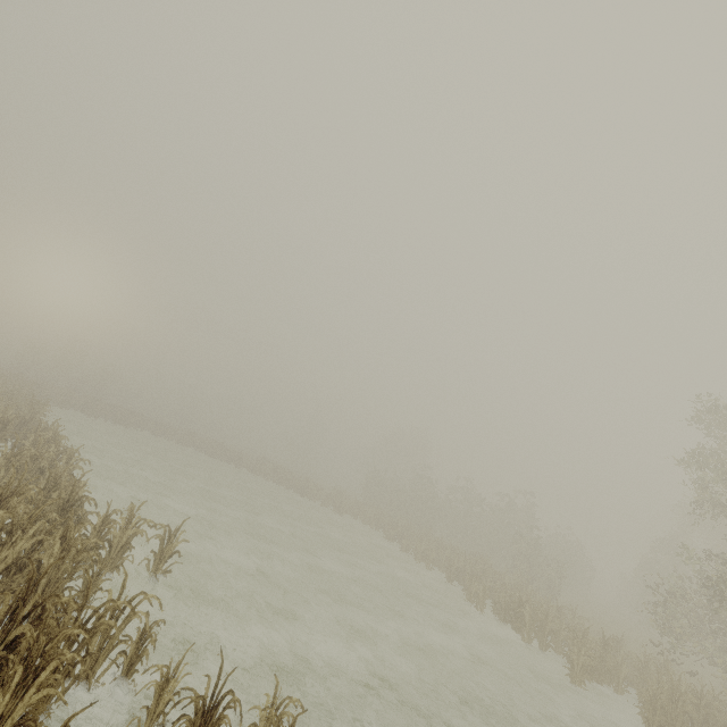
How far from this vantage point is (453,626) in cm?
1457

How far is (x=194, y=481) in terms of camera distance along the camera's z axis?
25.7m

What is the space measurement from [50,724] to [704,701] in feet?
52.1

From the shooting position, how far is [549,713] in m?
9.88

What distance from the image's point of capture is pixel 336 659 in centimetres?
885

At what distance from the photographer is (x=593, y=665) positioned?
1199cm

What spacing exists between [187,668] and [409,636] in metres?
7.71

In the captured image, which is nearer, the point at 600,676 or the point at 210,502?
the point at 600,676

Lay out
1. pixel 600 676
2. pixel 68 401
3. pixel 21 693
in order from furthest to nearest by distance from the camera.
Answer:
pixel 68 401
pixel 600 676
pixel 21 693

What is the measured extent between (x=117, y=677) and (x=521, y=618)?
1516 centimetres

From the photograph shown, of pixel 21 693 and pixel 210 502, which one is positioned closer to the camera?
pixel 21 693

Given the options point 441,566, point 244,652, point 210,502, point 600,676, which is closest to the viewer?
point 244,652

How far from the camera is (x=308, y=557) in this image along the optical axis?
17312mm

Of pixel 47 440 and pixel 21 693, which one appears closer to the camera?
pixel 21 693

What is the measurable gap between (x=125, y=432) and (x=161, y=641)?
113 ft

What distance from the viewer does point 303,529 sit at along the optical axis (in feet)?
75.7

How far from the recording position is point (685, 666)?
61.9ft

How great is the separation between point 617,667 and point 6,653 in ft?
56.9

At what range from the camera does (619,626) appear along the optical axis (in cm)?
2436

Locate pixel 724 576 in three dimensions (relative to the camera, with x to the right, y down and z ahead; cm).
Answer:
(1157, 683, 1166)

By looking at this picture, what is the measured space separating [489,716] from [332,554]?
1185 centimetres
